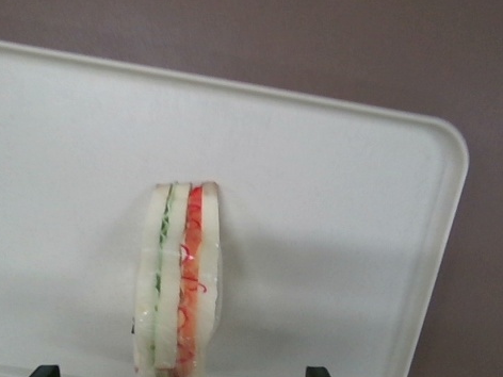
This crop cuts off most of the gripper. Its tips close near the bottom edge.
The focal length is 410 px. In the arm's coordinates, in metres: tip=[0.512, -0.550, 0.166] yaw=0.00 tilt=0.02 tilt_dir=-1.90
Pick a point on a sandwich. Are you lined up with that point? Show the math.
Sandwich: pixel (174, 289)
Going straight down, the gripper lands at: (197, 294)
Error right in the image ≈ -0.015 m
Error up in the image ≈ 0.003 m
Image right, in the arm's axes = (cos(yaw), sin(yaw)) = (cos(0.00), sin(0.00)) = (1.000, 0.000)
Image up, in the arm's axes = (-sin(yaw), cos(yaw)) = (0.000, 1.000)
Move = error right × image right + error up × image up = -0.015 × (1.000, 0.000) + 0.003 × (0.000, 1.000) = (-0.015, 0.003) m
Goal = tip + move = (0.512, -0.550) + (-0.015, 0.003) = (0.497, -0.547) m
Length of the move = √((-0.015)² + 0.003²) = 0.015 m
Lined up (within 0.02 m)? 0.015 < 0.02, so yes
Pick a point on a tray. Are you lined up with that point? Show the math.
Tray: pixel (13, 193)
Going straight down, the gripper lands at: (197, 294)
Error right in the image ≈ -0.141 m
Error up in the image ≈ 0.061 m
Image right, in the arm's axes = (cos(yaw), sin(yaw)) = (cos(0.00), sin(0.00)) = (1.000, 0.000)
Image up, in the arm's axes = (-sin(yaw), cos(yaw)) = (0.000, 1.000)
Move = error right × image right + error up × image up = -0.141 × (1.000, 0.000) + 0.061 × (0.000, 1.000) = (-0.141, 0.061) m
Goal = tip + move = (0.512, -0.550) + (-0.141, 0.061) = (0.371, -0.489) m
Length of the move = √((-0.141)² + 0.061²) = 0.154 m
Lined up (within 0.02 m)? 0.154 ≥ 0.02, so no
